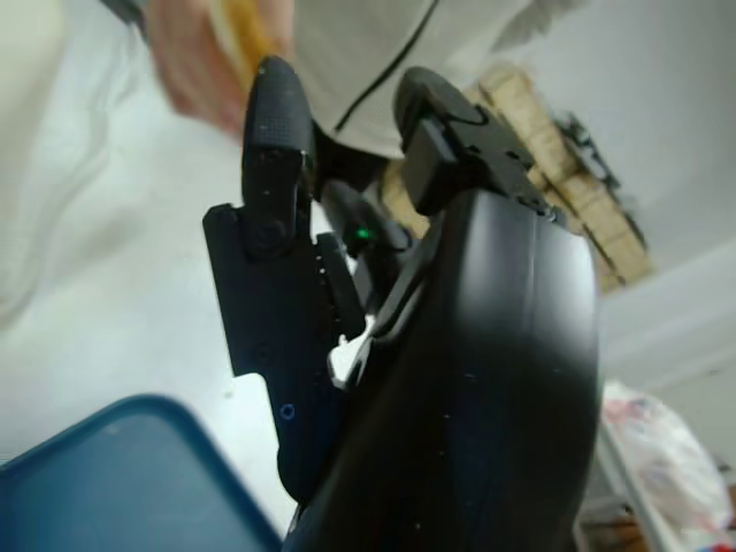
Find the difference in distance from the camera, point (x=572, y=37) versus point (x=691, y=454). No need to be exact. 1.5 meters
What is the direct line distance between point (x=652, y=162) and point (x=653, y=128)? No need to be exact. 0.3 meters
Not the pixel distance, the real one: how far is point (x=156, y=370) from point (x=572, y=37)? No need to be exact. 3.7 meters
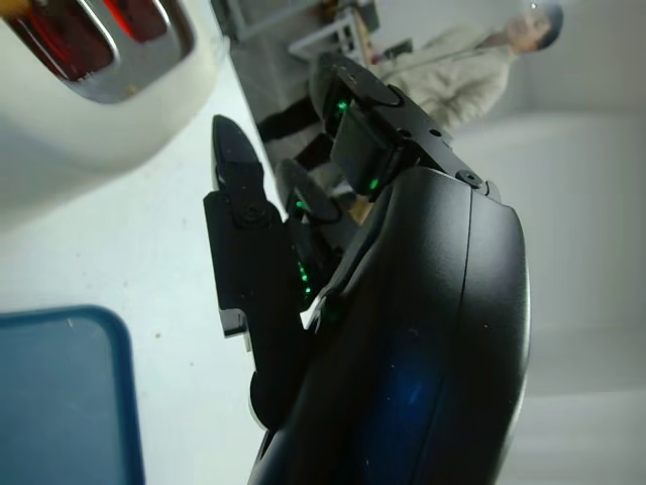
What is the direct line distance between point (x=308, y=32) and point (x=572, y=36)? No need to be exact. 2.5 meters
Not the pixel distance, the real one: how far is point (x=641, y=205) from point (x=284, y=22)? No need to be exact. 3.6 meters
